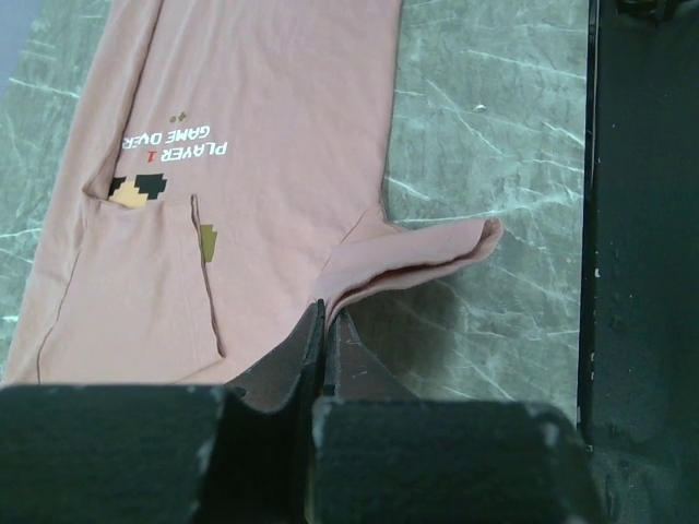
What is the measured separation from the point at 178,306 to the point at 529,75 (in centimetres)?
33.6

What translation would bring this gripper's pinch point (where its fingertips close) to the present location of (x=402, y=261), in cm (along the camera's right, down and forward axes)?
(3.2, -1.9, 5.5)

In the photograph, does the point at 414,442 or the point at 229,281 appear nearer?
the point at 414,442

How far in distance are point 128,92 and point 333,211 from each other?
0.999 ft

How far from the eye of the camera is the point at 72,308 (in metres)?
0.406

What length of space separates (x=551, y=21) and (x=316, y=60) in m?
0.199

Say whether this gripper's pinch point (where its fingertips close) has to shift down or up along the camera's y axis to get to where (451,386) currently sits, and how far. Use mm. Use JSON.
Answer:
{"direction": "down", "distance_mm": 62}

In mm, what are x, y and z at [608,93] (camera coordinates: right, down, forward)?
(182, -120, 295)

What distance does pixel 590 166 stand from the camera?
0.287 metres

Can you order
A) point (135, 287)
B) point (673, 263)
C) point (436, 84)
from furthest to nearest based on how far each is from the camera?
point (135, 287), point (436, 84), point (673, 263)

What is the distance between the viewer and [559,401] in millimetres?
254

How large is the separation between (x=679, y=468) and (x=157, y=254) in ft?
1.319

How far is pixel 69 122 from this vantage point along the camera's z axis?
19.89 inches

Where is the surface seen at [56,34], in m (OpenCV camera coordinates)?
(-0.394, -0.311, 0.571)

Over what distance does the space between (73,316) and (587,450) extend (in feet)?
1.418

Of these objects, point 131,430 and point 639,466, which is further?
point 639,466

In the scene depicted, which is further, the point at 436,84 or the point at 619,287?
the point at 436,84

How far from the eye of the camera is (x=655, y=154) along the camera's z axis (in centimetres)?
27.2

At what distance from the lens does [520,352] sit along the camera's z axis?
0.883 feet

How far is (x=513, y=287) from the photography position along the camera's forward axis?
11.07 inches

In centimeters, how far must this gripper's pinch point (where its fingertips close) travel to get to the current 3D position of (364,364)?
5.8

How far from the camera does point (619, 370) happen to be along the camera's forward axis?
247mm

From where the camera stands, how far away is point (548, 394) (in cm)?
25.7

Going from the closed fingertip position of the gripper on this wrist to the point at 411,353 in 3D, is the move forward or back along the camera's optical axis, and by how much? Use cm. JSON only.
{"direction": "forward", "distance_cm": 14.3}

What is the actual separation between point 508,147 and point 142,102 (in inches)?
15.22

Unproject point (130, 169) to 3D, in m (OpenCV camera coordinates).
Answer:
(-0.225, -0.098, 0.438)

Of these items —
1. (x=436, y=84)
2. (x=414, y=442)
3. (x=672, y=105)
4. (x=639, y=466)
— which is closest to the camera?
(x=414, y=442)
